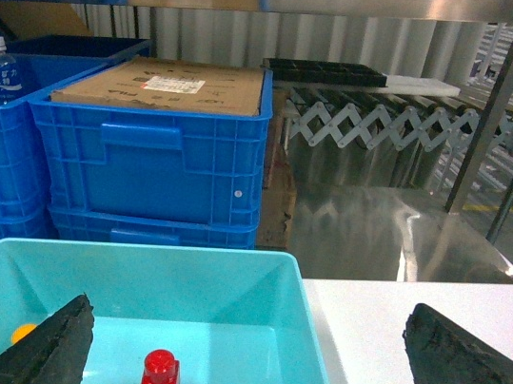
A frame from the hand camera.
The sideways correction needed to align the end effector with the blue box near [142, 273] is 9.0 centimeters left.
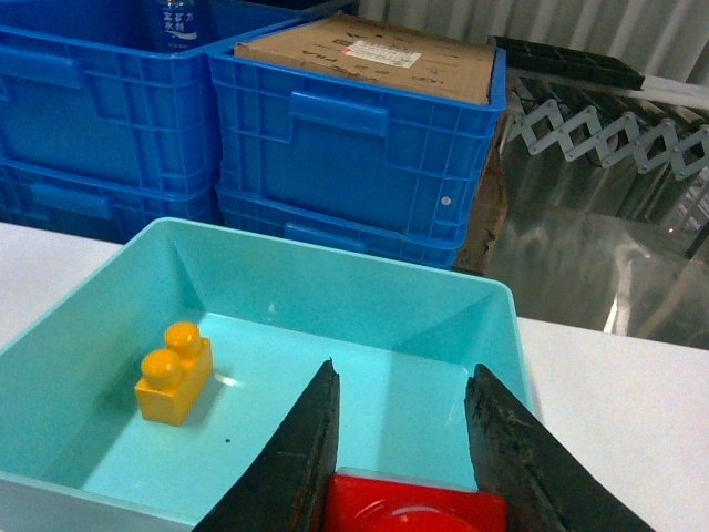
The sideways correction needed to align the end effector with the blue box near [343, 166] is 3.4 centimeters left.
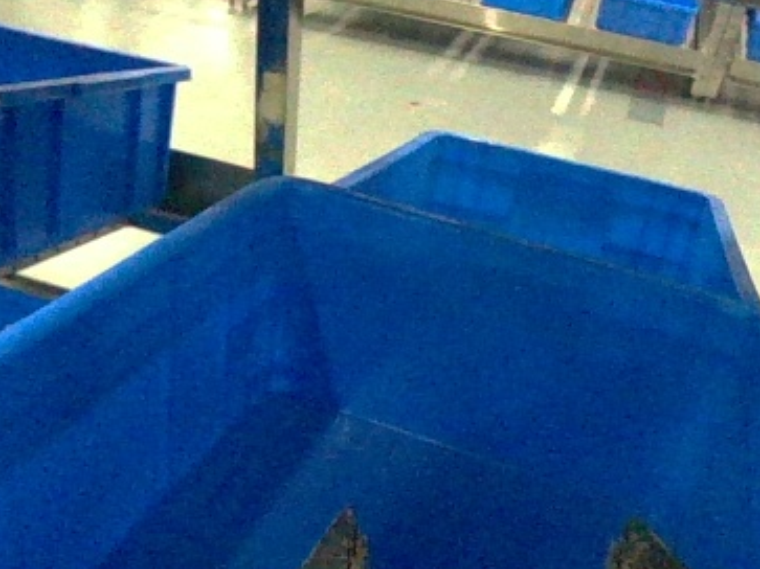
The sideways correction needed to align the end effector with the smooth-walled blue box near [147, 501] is 16.2 centimeters left.
